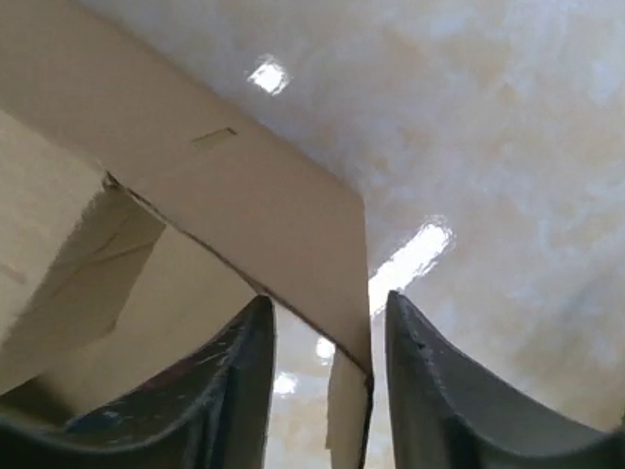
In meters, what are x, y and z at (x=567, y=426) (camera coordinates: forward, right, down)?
(0.072, 0.032, 0.024)

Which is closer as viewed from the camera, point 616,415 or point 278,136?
point 278,136

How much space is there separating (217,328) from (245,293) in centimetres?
2.5

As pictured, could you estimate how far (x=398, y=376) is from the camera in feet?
0.401

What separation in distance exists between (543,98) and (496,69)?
0.089 feet

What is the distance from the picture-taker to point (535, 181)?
28.9cm

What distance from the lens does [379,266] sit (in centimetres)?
30.4

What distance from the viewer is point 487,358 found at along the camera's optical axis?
12.40 inches

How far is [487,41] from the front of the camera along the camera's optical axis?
0.274 m

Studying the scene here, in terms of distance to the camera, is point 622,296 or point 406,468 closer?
point 406,468

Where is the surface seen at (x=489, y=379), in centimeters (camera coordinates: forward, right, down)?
(9.2, 2.8, 2.3)

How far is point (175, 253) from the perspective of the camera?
308 millimetres

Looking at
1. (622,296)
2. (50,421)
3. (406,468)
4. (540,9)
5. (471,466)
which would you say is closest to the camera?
(471,466)

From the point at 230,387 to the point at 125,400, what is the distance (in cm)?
1.5

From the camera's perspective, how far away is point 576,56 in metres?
0.273

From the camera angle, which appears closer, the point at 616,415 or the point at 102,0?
the point at 102,0

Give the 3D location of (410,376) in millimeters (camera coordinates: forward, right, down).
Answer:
(104, 17, 25)

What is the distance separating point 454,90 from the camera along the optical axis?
0.281 meters

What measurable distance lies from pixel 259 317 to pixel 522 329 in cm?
22.4

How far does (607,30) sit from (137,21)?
0.733 ft

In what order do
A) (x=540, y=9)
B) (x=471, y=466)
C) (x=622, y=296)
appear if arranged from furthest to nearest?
(x=622, y=296) → (x=540, y=9) → (x=471, y=466)

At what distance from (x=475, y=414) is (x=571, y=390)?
275 mm

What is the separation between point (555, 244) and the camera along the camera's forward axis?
297 millimetres
